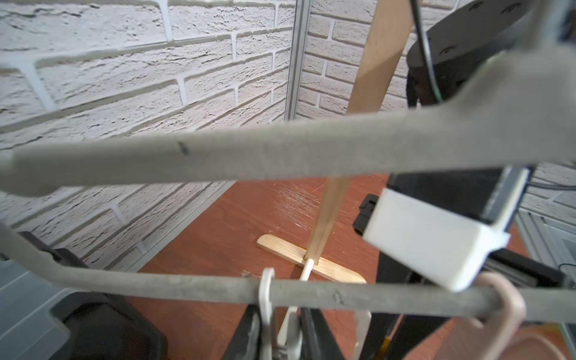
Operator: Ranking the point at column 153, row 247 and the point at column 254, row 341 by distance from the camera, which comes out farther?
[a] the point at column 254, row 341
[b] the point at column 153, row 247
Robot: [b] the point at column 153, row 247
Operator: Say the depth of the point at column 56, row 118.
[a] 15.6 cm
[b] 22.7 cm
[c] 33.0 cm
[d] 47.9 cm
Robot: [b] 22.7 cm
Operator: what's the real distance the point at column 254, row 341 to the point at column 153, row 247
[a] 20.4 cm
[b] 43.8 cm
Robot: [b] 43.8 cm
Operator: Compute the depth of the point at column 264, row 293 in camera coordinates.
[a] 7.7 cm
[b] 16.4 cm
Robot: [a] 7.7 cm
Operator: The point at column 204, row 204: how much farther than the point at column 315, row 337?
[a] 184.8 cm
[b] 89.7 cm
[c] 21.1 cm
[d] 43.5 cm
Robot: [d] 43.5 cm
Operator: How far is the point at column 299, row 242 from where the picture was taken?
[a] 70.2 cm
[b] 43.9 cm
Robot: [b] 43.9 cm
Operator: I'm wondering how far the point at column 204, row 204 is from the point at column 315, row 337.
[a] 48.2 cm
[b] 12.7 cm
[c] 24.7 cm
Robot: [a] 48.2 cm
